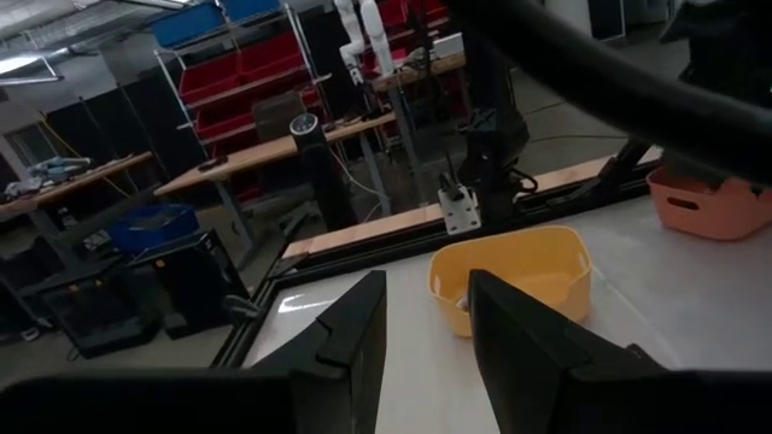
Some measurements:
the yellow tray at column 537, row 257 L-R distance from jaws ... right: 0.154 metres
forward distance from the jaw tips along the approach axis to the yellow tray ... 0.296 metres
